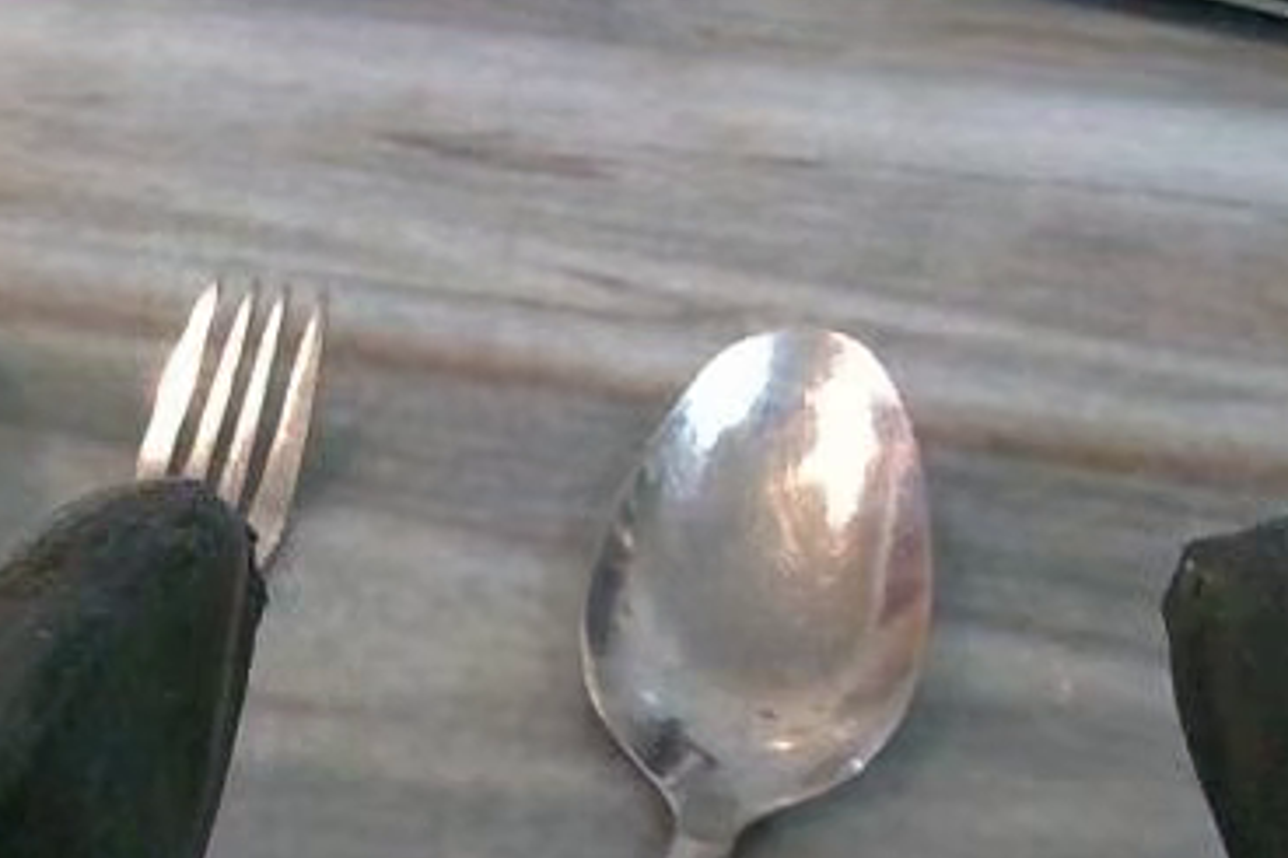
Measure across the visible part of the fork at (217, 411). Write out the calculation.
Real size ≈ 2.2 cm
Edges: (156, 396), (306, 434)
Size in pixels = √((306 − 156)² + (434 − 396)²) = 155 px
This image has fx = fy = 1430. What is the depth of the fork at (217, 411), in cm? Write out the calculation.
Depth = focal length × real size ÷ size in pixels = 1430 × 2.2 ÷ 155 = 20.3 cm
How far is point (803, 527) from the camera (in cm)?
16.8
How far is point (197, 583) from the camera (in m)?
0.09
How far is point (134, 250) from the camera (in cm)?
22.8
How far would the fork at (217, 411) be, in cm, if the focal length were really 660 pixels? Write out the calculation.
Depth = focal length × real size ÷ size in pixels = 660 × 2.2 ÷ 155 = 9.4 cm
